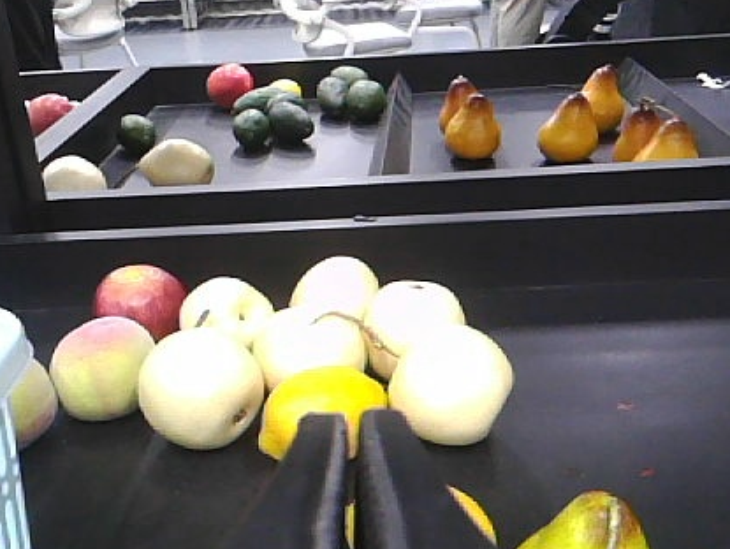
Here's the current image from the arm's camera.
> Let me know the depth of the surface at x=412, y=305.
65.3 cm
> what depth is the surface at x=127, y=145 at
126.9 cm
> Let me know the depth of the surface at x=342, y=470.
9.9 cm
